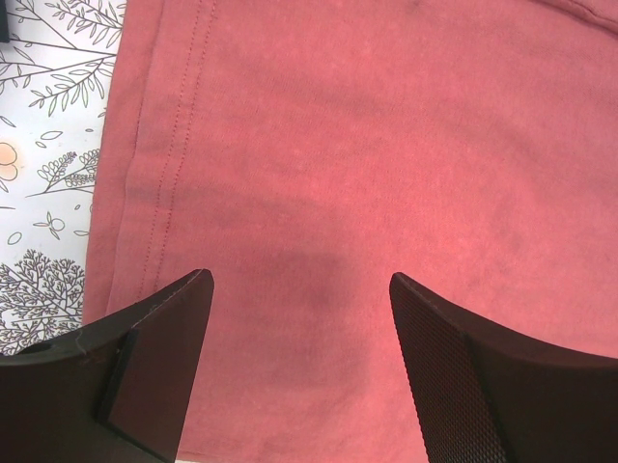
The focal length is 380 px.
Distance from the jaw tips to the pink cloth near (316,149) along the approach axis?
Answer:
59 mm
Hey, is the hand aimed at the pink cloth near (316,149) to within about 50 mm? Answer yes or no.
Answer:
Yes
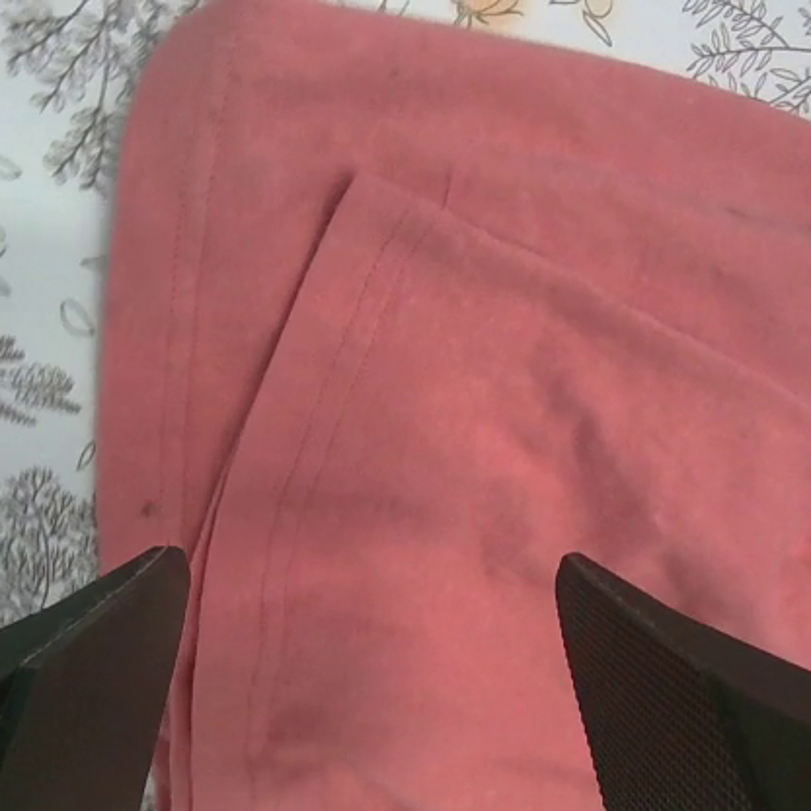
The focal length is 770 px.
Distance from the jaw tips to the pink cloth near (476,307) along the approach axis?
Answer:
66 mm
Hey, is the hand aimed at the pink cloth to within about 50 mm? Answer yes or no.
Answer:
Yes
